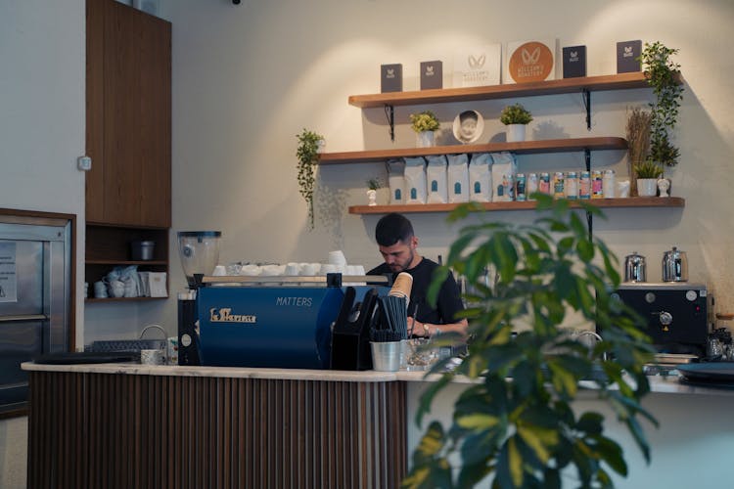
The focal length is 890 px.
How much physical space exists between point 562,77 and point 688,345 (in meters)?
1.77

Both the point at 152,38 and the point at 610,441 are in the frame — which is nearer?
the point at 610,441

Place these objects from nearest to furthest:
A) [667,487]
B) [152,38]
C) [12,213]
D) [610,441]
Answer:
[610,441], [667,487], [12,213], [152,38]

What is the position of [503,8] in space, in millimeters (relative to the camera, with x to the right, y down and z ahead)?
(862, -1493, 5605)

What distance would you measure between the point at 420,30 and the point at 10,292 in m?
3.03

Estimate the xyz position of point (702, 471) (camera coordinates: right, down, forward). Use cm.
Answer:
(93, 63, 247)

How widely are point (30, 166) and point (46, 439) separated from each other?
1883mm

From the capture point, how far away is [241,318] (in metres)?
2.95

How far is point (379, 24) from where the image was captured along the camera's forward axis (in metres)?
5.93

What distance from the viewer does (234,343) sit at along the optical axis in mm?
2973

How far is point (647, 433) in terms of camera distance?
256cm

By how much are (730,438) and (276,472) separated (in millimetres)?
1337

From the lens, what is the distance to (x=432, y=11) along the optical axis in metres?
5.80

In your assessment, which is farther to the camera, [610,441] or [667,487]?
[667,487]

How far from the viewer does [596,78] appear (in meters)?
5.18

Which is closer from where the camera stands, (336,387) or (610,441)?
(610,441)

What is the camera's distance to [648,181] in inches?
199

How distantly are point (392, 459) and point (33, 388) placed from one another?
136 cm

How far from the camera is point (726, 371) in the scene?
7.80 ft

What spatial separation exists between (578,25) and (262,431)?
3646mm

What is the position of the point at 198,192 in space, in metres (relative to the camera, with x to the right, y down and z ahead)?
(-1.22, -0.38, 6.40)

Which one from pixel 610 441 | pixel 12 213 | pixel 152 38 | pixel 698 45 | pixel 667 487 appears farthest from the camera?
pixel 152 38

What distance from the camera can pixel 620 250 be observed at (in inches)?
208
